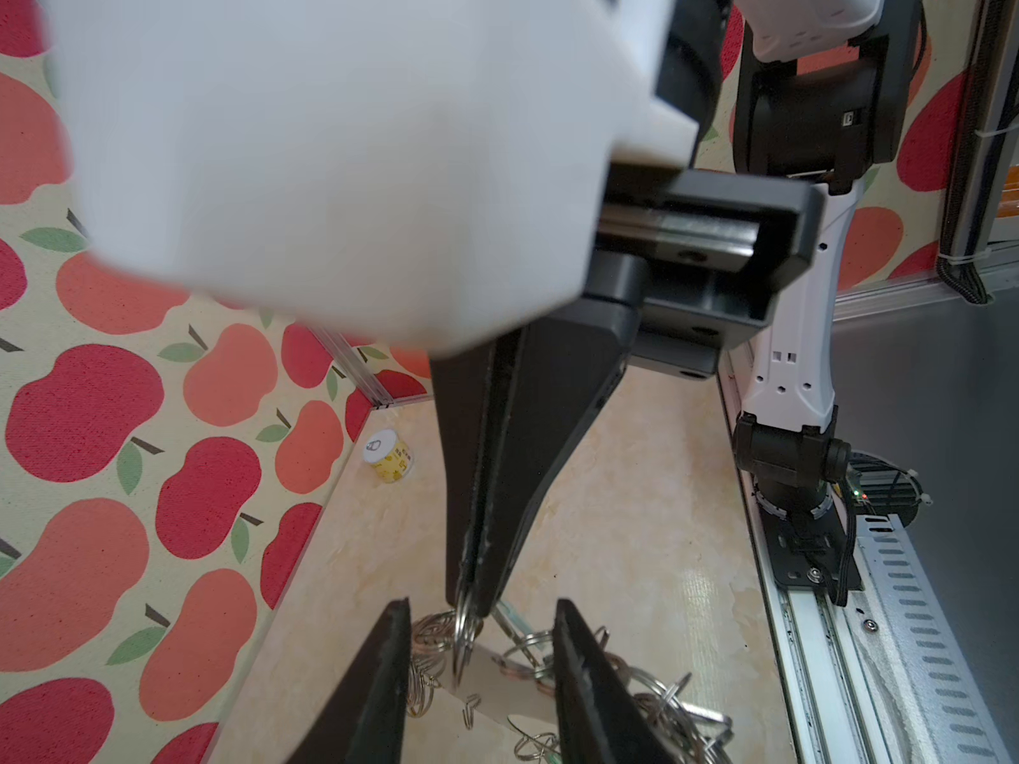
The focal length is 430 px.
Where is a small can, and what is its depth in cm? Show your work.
Position in the image: (384, 452)
Edge pixels: (370, 435), (405, 474)
Size in the image = √((405 - 370)² + (474 - 435)²) = 52 px
True size ≈ 9.4 cm
Depth = focal length · true size / size in the image = 430 · 9.4 / 52 = 77.7 cm
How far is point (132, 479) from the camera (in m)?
0.61
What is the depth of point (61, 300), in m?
0.58
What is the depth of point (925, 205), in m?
0.55
